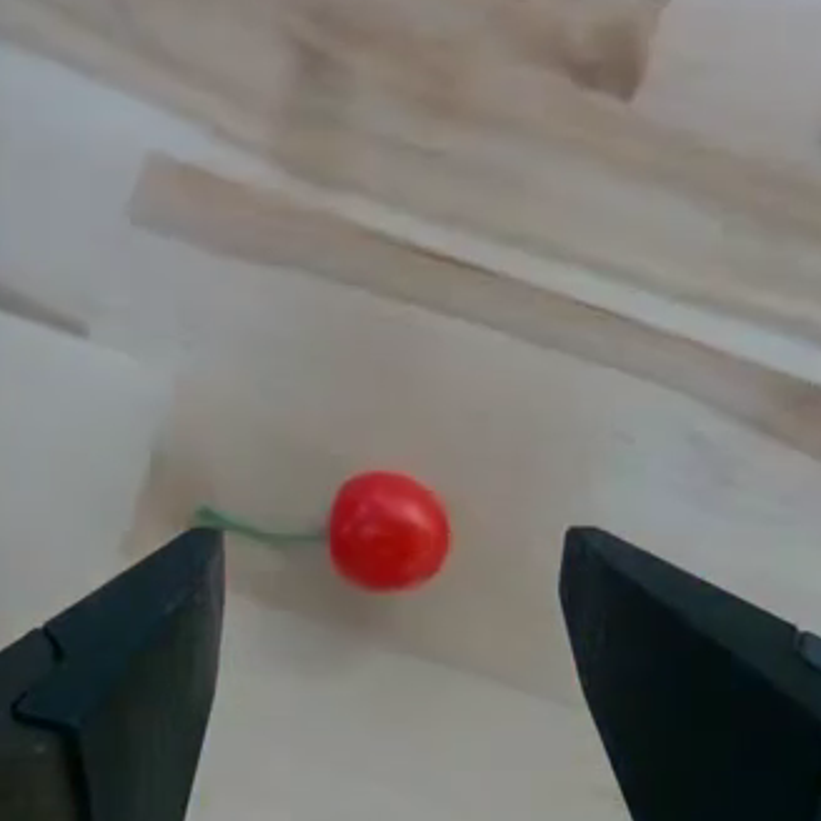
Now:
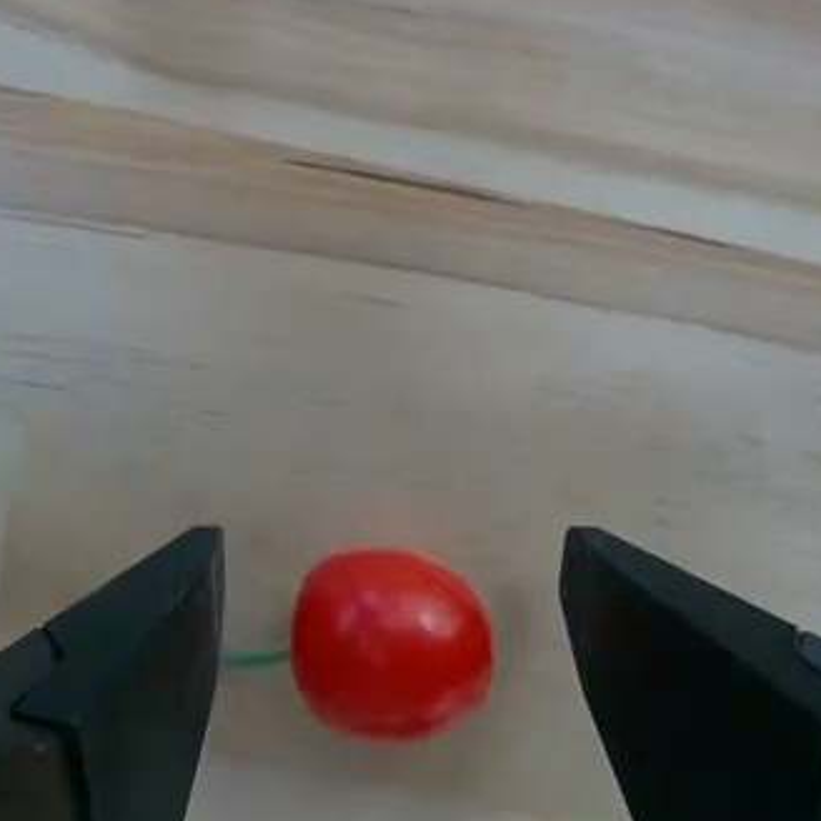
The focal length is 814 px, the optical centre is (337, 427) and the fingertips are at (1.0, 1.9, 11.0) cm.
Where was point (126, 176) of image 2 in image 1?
[266, 231]
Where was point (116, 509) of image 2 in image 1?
[225, 434]
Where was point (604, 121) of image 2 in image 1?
[556, 232]
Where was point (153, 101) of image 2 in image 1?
[289, 191]
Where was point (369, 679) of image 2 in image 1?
[374, 553]
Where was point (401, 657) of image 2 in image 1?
[395, 541]
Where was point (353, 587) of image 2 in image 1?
[370, 495]
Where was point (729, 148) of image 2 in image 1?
[632, 257]
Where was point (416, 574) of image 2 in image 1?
[410, 490]
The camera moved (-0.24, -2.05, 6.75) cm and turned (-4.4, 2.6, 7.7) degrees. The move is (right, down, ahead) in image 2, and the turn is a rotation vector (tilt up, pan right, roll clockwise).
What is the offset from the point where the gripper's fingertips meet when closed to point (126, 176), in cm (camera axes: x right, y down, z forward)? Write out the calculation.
Same point in image 1: (266, 231)
Lens distortion: small
Corrected for the turn = (266, 231) rotated by (4.4, -2.6, -7.7) degrees = (196, 177)
Parallax in x = 196 - 126 = 70 px
Pixels from centre = 196 - 337 = -141 px
Depth = (focal length · move right - pixels from centre · move ahead) / parallax = (814 · (-0.24) - (-141) · 6.75) / 70 = (-195.36 - (-951.75)) / 70 = 756.39 / 70 = 10.8 cm
Right of the camera = (x - centre x) · depth / focal length = (126 - 337) · 10.8 / 814 = -2.8 cm
Down from the camera = (y - centre y) · depth / focal length = (176 - 427) · 10.8 / 814 = -3.3 cm
From the fingertips = (right, down, depth) - fingertips = (-2.8, -3.3, 10.8) - (1.0, 1.9, 11.0) = (-3.8, -5.2, -0.2) cm
Between the fingers? no
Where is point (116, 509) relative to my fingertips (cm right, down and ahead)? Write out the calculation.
Same point in image 1: (225, 434)
Lens distortion: small
Corrected for the turn = (225, 434) rotated by (4.4, -2.6, -7.7) degrees = (185, 389)
Parallax in y = 389 - 509 = -120 px
Pixels from centre = 389 - 427 = -38 px
Depth = (focal length · move down - pixels from centre · move ahead) / parallax = (814 · (-2.05) - (-38) · 6.75) / (-120) = (-1668.7 - (-256.5)) / (-120) = -1412.2 / (-120) = 11.8 cm
Right of the camera = (x - centre x) · depth / focal length = (116 - 337) · 11.8 / 814 = -3.2 cm
Down from the camera = (y - centre y) · depth / focal length = (509 - 427) · 11.8 / 814 = 1.2 cm
From the fingertips = (right, down, depth) - fingertips = (-3.2, 1.2, 11.8) - (1.0, 1.9, 11.0) = (-4.2, -0.7, 0.8) cm
Between the fingers? maybe
